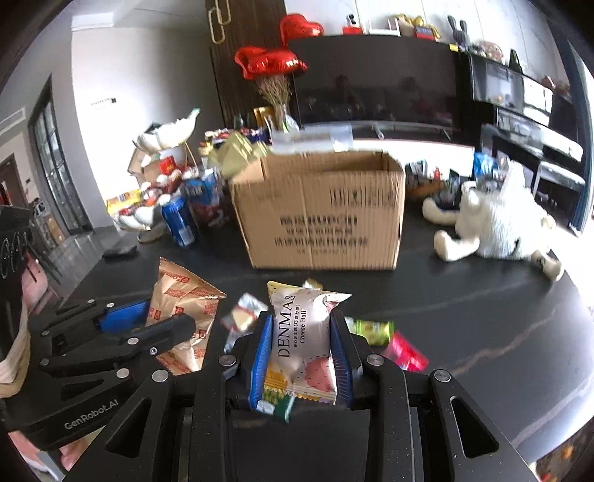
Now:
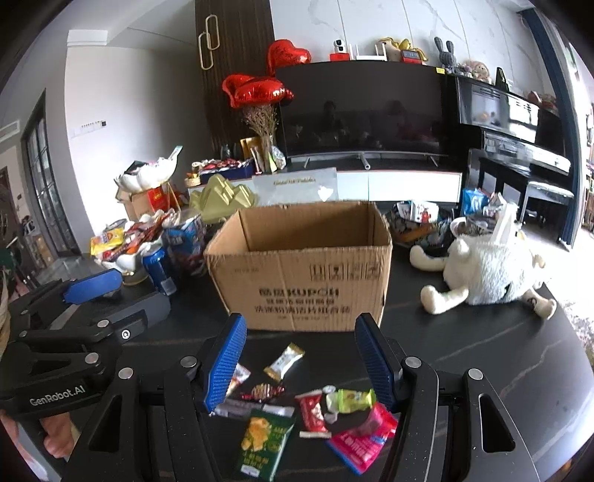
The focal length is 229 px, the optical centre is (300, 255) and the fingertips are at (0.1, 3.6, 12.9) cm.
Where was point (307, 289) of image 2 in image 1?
[327, 217]
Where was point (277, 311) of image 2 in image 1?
[297, 243]
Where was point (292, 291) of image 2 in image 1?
[313, 219]
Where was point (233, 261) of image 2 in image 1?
[258, 188]
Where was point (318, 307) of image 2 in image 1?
[337, 238]
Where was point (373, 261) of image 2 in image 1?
[388, 186]
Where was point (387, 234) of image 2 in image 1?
[400, 168]
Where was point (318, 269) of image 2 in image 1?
[338, 194]
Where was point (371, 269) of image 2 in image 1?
[387, 196]
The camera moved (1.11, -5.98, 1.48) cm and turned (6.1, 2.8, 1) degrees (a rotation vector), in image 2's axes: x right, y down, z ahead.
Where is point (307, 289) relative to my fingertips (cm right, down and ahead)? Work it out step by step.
Same point in image 1: (327, 217)
Lens distortion: small
Corrected for the turn = (327, 217) rotated by (-6.1, -2.8, -1) degrees = (315, 241)
Shift in y = 241 - 289 = -48 px
Pixels from centre = 241 - 255 = -14 px
Depth = (focal length * move down - pixels from centre * move ahead) / shift = (229 * (-5.98) - (-14) * 1.48) / (-48) = (-1369.42 - (-20.72)) / (-48) = -1348.7 / (-48) = 28.1 cm
Right of the camera ~ 1.0 cm
Down from the camera ~ 4.3 cm
From the fingertips = (right, down, depth) - fingertips = (1.0, 4.3, 28.1) - (0.1, 3.6, 12.9) = (0.9, 0.7, 15.2) cm
Between the fingers? no
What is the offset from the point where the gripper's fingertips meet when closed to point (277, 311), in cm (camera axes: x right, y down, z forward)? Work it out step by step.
Same point in image 1: (297, 243)
Lens distortion: small
Corrected for the turn = (297, 243) rotated by (-6.1, -2.8, -1) degrees = (286, 268)
Shift in y = 268 - 311 = -43 px
Pixels from centre = 268 - 255 = 13 px
Depth = (focal length * move down - pixels from centre * move ahead) / shift = (229 * (-5.98) - 13 * 1.48) / (-43) = (-1369.42 - 19.24) / (-43) = -1388.66 / (-43) = 32.3 cm
Right of the camera ~ -3.3 cm
Down from the camera ~ 8.1 cm
From the fingertips = (right, down, depth) - fingertips = (-3.3, 8.1, 32.3) - (0.1, 3.6, 12.9) = (-3.4, 4.5, 19.4) cm
Between the fingers? no
